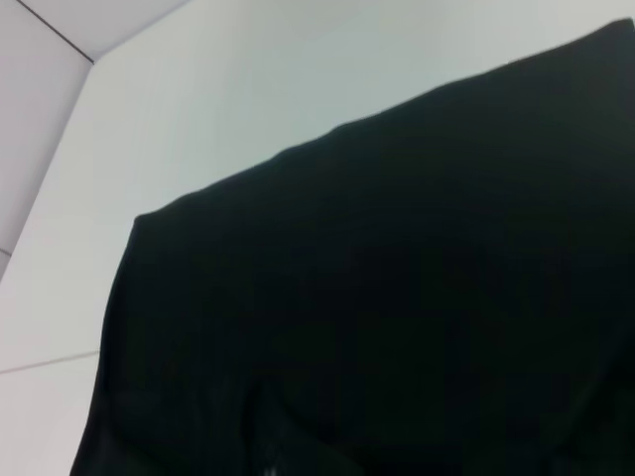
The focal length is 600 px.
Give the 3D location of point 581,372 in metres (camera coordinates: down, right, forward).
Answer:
(0.071, 0.138, 0.323)

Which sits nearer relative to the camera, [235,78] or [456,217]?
[456,217]

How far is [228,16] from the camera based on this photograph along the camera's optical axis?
844 millimetres

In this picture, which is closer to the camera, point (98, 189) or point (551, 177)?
point (551, 177)

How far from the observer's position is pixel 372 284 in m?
0.444

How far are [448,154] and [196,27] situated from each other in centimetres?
57.2

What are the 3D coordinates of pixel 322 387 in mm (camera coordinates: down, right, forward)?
(104, -1, 424)

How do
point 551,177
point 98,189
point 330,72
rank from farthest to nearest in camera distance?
1. point 98,189
2. point 330,72
3. point 551,177

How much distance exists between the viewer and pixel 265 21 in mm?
767

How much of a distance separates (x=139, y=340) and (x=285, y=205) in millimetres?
194

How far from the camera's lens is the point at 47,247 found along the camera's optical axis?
832 millimetres

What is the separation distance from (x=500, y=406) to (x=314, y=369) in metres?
0.144

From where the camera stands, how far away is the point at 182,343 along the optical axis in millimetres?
543

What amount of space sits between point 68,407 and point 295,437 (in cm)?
30.5

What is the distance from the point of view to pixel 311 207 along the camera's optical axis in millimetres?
529

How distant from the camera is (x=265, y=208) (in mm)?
568

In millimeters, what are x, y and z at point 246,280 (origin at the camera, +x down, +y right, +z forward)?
(36, -69, 535)

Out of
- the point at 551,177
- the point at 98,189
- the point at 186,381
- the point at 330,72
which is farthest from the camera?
the point at 98,189

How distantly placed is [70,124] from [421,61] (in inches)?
27.38

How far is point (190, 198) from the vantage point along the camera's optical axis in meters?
0.660

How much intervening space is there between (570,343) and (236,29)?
2.077 feet

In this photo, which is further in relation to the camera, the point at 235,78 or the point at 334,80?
the point at 235,78

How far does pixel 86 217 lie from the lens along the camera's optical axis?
801mm
